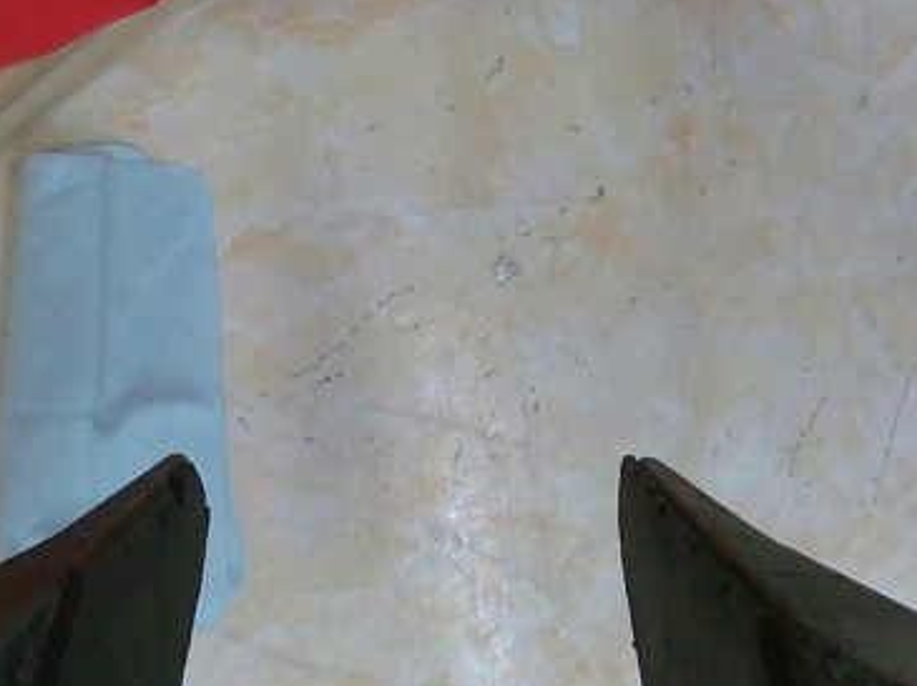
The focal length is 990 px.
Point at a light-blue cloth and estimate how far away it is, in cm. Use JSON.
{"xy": [111, 350], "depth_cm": 27.5}
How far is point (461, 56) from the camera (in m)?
0.315
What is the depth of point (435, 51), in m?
0.312
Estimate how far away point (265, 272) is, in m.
0.293
